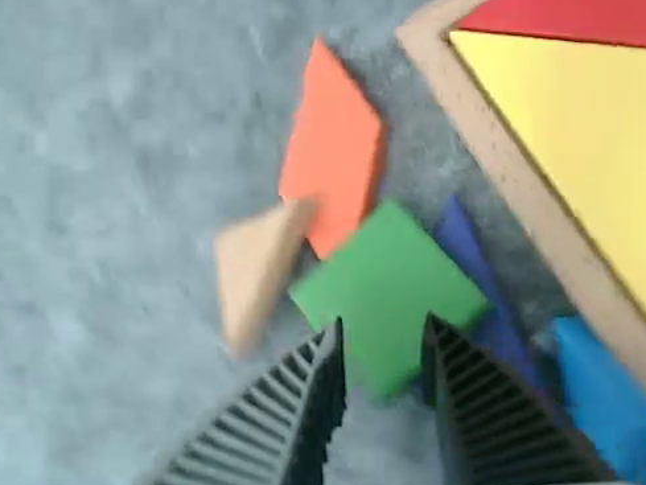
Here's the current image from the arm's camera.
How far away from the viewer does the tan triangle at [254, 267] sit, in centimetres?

15.8 centimetres

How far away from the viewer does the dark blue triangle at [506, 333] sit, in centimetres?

14.0 centimetres

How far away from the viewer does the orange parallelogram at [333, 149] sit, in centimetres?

15.8 centimetres

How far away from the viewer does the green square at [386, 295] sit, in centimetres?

13.8 centimetres

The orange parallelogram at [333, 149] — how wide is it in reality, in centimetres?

2.7 centimetres

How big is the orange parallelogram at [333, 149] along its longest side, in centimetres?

4.8 centimetres

